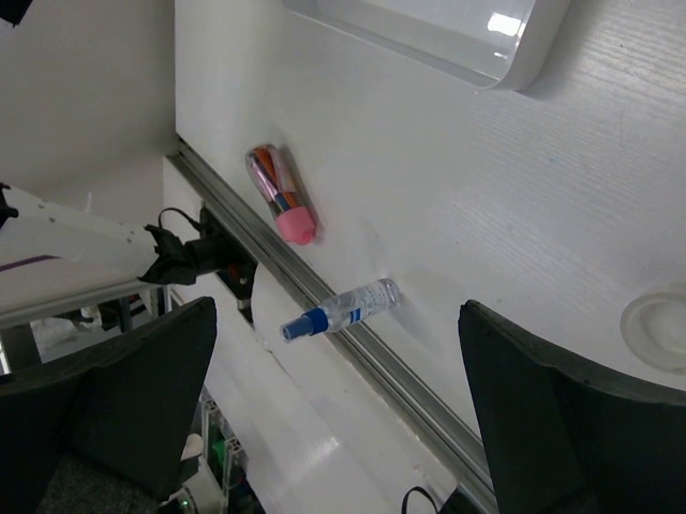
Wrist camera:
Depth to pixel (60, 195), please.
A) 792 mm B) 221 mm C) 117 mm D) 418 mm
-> A
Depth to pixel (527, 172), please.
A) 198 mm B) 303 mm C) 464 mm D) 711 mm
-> B
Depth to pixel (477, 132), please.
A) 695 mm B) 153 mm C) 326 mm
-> C
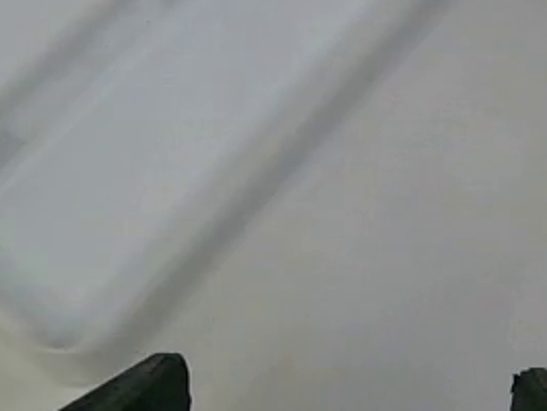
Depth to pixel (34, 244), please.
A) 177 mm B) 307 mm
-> B
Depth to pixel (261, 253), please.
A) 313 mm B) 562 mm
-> A
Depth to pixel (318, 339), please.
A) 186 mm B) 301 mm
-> B
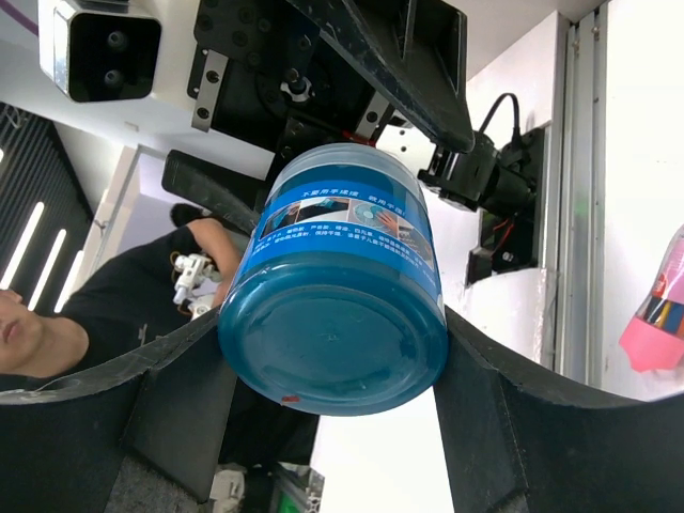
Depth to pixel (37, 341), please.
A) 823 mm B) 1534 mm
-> A
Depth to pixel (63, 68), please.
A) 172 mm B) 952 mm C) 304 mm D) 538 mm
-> A
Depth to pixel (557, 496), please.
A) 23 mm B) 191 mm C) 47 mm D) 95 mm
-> C
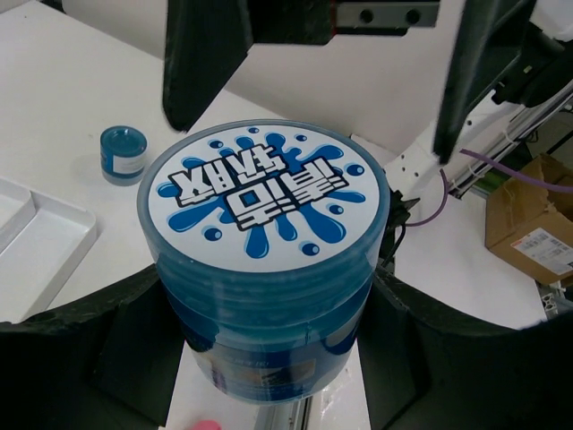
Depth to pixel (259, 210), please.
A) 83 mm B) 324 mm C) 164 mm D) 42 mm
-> A
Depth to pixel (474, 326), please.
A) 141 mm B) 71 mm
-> B
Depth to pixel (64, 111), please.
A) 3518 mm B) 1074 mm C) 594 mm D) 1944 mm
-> C
